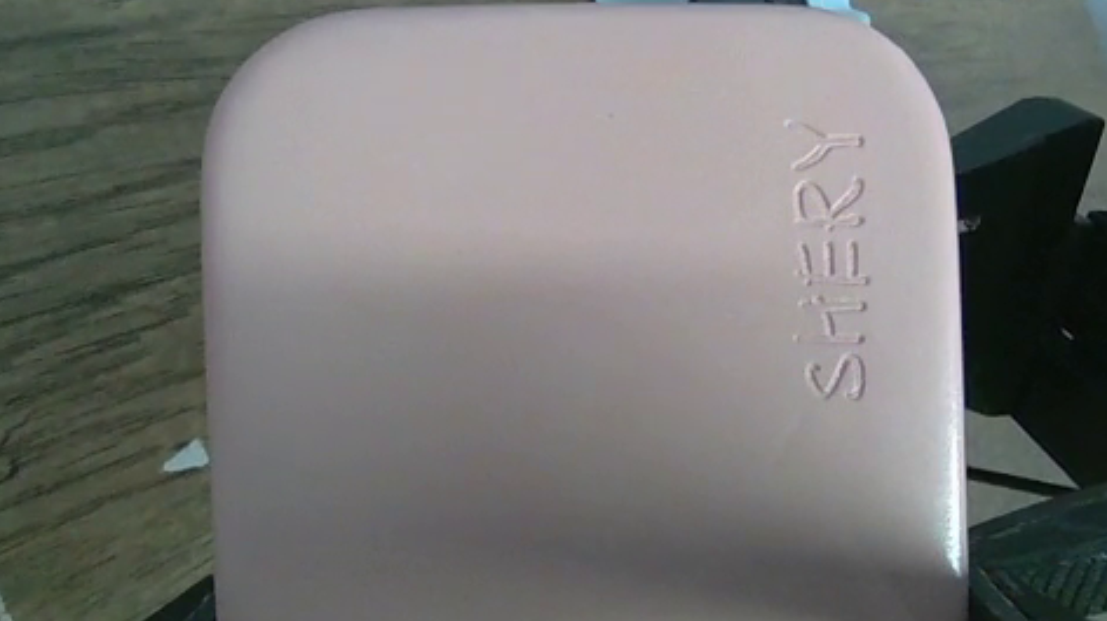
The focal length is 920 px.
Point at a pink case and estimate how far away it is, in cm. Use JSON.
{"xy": [582, 319], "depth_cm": 7.7}
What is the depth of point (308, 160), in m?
0.076
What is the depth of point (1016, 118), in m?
0.176
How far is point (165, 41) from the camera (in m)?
0.183
